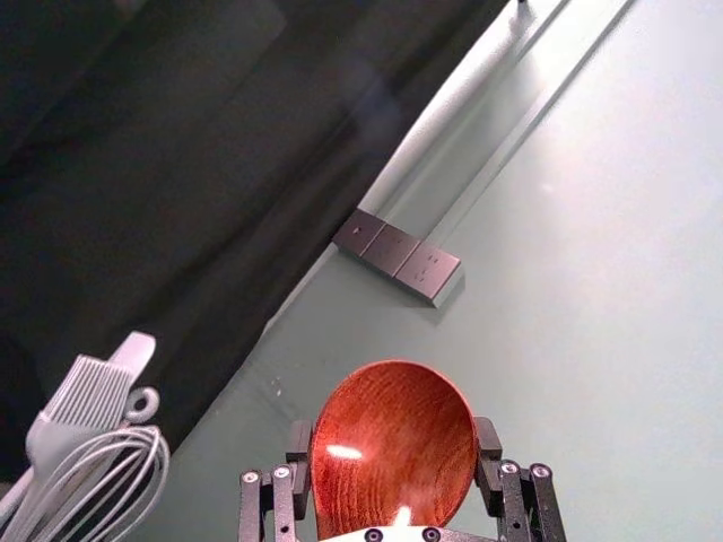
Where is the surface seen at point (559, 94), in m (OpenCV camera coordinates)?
(0.390, -0.349, 0.865)

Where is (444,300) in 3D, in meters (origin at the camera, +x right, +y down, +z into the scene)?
(0.145, 0.050, 0.770)

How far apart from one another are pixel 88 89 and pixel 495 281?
2.240 feet

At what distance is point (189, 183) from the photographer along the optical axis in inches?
29.76

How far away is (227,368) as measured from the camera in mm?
852

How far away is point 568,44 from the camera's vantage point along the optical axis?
0.908 metres

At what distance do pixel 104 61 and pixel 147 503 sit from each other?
2.076ft

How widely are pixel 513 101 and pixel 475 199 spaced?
24.3cm

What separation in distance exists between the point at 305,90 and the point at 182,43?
220mm

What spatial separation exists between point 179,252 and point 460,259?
50.0 centimetres

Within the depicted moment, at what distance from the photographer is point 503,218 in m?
0.797

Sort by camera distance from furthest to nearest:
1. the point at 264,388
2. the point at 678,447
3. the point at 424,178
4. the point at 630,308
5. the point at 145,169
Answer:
the point at 424,178
the point at 264,388
the point at 145,169
the point at 630,308
the point at 678,447

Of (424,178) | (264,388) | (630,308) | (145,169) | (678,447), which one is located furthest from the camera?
(424,178)

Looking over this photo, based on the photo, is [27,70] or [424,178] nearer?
[27,70]

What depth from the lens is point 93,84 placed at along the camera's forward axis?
2.044 ft

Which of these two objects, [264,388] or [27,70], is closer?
[27,70]

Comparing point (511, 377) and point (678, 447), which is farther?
point (511, 377)

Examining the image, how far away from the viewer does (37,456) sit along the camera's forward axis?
203 mm

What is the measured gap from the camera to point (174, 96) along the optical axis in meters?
0.697

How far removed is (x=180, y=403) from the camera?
0.826m

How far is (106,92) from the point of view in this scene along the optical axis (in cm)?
64.0

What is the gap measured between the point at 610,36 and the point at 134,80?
0.880 m

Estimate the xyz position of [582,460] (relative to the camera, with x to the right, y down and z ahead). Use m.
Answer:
(0.294, 0.250, 0.585)
